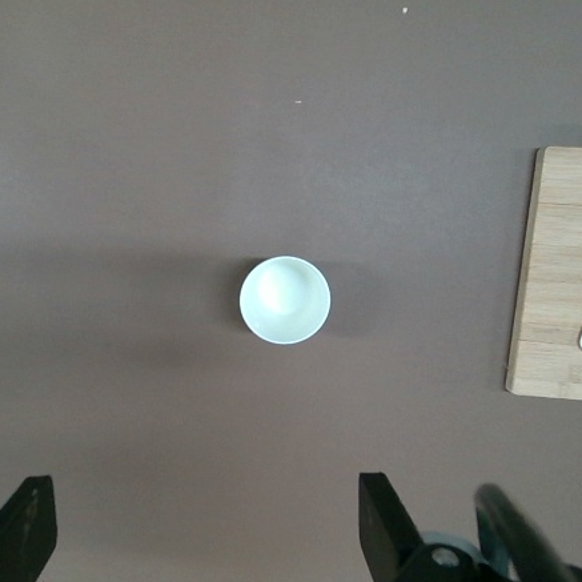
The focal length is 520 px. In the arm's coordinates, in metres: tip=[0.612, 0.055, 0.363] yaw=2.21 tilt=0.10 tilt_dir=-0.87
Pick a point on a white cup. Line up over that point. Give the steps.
White cup: at (285, 298)
Spot straight below the gripper: (256, 319)
Offset right in the picture ≈ 0.026 m
Offset up in the picture ≈ 0.011 m
Picture right, in the arm's axes = (cos(yaw), sin(yaw)) = (cos(2.21), sin(2.21)) = (-0.597, 0.803)
Picture up, in the arm's axes = (-sin(yaw), cos(yaw)) = (-0.803, -0.597)
Move = offset right × picture right + offset up × picture up = 0.026 × (-0.597, 0.803) + 0.011 × (-0.803, -0.597) = (-0.024, 0.014) m
Goal = tip + move = (0.612, 0.055) + (-0.024, 0.014) = (0.588, 0.069) m
Distance to move = √((-0.024)² + 0.014²) = 0.028 m
Lined up to begin with (within 0.02 m)? 0.028 ≥ 0.02, so no
